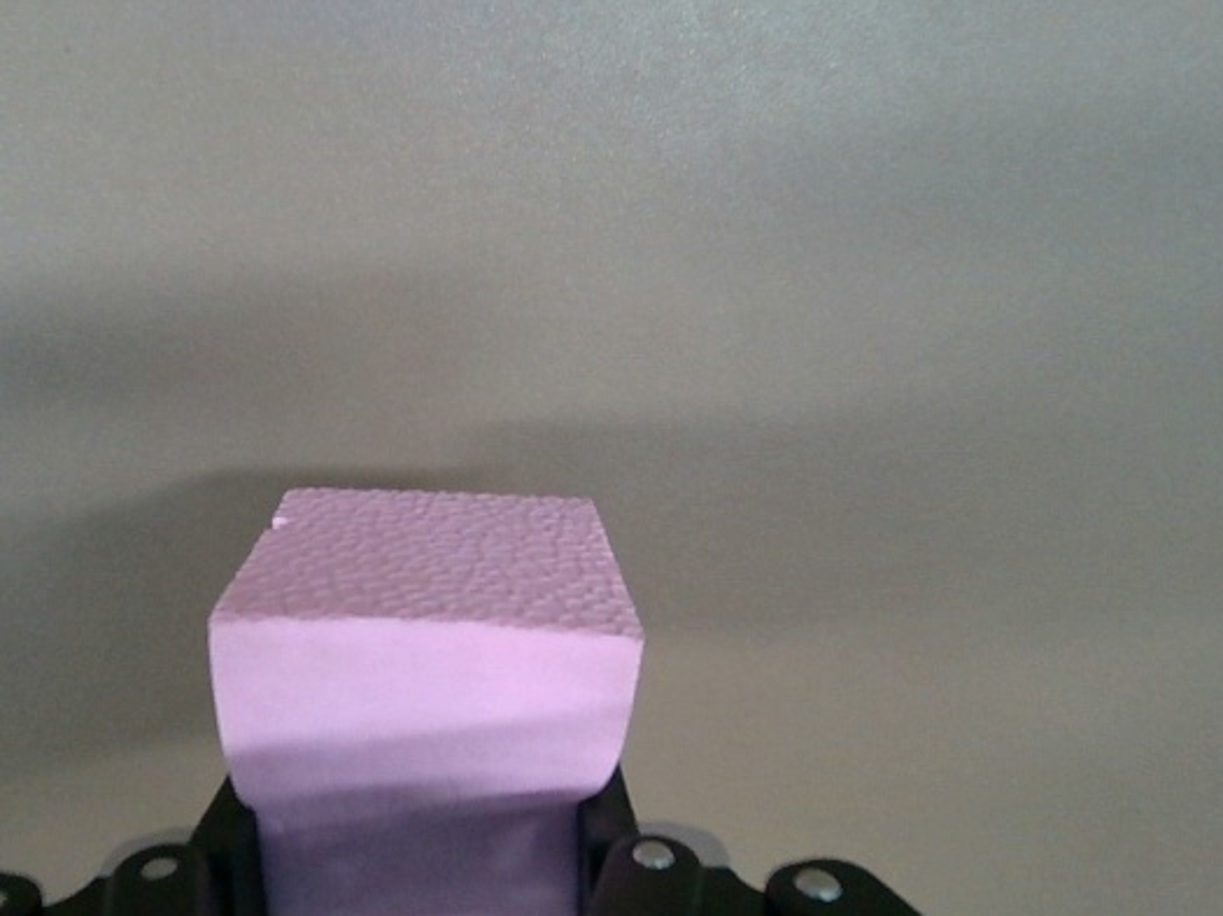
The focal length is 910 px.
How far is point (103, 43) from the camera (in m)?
0.200
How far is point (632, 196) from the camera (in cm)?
21.9
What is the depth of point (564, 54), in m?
0.208
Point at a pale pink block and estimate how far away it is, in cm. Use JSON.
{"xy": [425, 656], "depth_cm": 11.6}
